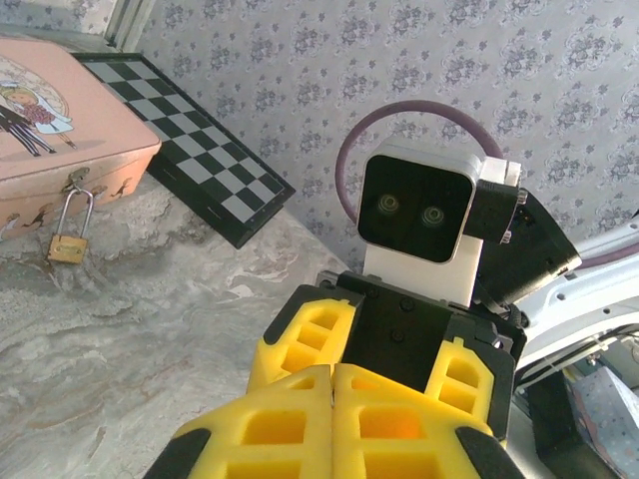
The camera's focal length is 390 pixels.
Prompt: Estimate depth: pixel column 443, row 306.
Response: 165 millimetres

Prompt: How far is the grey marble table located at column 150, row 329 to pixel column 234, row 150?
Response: 352 millimetres

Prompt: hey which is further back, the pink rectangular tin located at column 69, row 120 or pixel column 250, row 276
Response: pixel column 250, row 276

